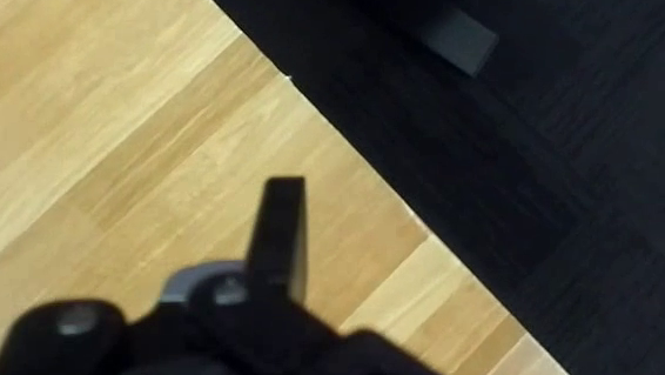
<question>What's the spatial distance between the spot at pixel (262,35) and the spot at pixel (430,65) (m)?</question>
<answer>My estimate is 0.238 m.</answer>
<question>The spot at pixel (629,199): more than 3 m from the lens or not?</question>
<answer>No.</answer>
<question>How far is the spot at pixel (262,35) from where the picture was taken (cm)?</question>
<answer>Maybe 118.4 cm.</answer>
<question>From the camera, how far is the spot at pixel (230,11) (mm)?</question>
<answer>1182 mm from the camera.</answer>
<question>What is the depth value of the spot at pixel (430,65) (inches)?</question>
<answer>Maybe 47.1 in.</answer>
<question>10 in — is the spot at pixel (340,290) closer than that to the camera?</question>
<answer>No.</answer>
